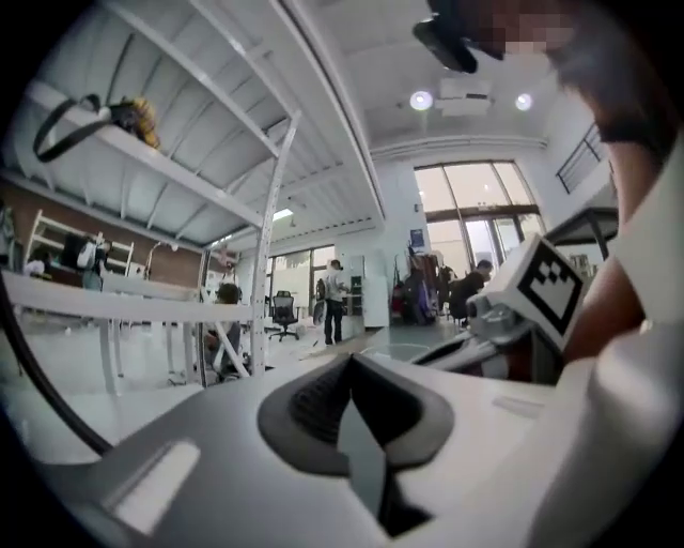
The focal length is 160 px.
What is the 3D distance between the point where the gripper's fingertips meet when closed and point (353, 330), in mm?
3312

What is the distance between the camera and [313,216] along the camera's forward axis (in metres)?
3.810

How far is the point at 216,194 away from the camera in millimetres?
414

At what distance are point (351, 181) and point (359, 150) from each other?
610 millimetres

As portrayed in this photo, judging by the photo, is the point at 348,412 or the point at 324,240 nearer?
the point at 348,412

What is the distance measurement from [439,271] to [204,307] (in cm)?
352.8

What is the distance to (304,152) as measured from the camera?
2053 millimetres

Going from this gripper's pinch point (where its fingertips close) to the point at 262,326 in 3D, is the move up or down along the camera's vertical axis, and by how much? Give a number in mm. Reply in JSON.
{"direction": "down", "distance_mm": 150}

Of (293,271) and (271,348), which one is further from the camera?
(293,271)

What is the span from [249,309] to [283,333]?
3.176m

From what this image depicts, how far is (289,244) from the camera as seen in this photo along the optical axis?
4.835 m

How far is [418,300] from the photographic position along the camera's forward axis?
9.242ft

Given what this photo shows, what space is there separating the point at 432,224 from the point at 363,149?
8.568ft

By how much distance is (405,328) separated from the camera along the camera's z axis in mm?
2579

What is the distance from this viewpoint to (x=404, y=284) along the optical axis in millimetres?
3050

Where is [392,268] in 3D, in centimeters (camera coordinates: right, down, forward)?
(106.2, -14.2, 356.7)

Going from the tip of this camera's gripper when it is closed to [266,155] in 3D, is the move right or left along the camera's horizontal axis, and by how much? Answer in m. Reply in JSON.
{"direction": "left", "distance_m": 0.428}

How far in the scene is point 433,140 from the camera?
3305 millimetres

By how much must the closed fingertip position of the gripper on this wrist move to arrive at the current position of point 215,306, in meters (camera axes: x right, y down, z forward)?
(-0.409, 0.046, 0.300)

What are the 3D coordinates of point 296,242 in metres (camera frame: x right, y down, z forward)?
(-1.508, -0.976, 4.741)

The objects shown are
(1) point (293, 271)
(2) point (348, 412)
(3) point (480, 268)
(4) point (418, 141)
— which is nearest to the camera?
(2) point (348, 412)

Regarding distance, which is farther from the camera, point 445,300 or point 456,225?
point 456,225

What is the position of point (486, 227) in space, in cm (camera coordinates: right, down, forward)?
(358.9, -119.8, 324.1)

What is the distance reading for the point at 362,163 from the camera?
2.229 meters

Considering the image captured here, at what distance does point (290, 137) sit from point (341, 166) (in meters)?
1.819

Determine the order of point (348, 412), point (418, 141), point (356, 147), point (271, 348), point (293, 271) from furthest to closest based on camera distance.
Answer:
point (293, 271), point (418, 141), point (271, 348), point (356, 147), point (348, 412)

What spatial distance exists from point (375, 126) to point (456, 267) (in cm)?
393.9
